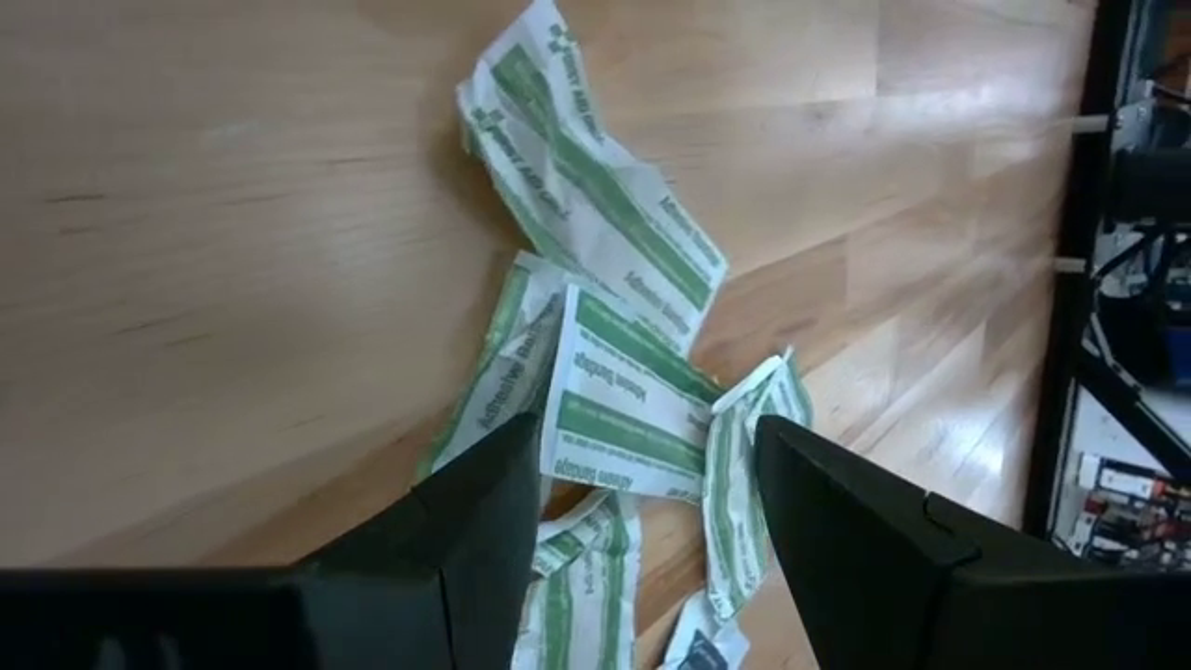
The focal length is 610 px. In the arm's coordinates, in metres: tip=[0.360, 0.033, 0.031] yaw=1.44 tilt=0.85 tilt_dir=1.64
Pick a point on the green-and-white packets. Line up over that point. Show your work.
Green-and-white packets: pixel (624, 402)
Where the gripper would land: (574, 420)
Gap right in the image ≈ 0.016 m
Gap up in the image ≈ 0.000 m
Image right, in the arm's axes = (cos(yaw), sin(yaw)) = (cos(1.44), sin(1.44)) = (0.130, 0.991)
Image up, in the arm's axes = (-sin(yaw), cos(yaw)) = (-0.991, 0.130)
Move = gap right × image right + gap up × image up = 0.016 × (0.130, 0.991) + 0.000 × (-0.991, 0.130) = (0.002, 0.016) m
Target = tip + move = (0.360, 0.033) + (0.002, 0.016) = (0.362, 0.049) m
Length of the move = √(0.002² + 0.016²) = 0.016 m
Lined up already (within 0.02 m)? 0.016 < 0.02, so yes
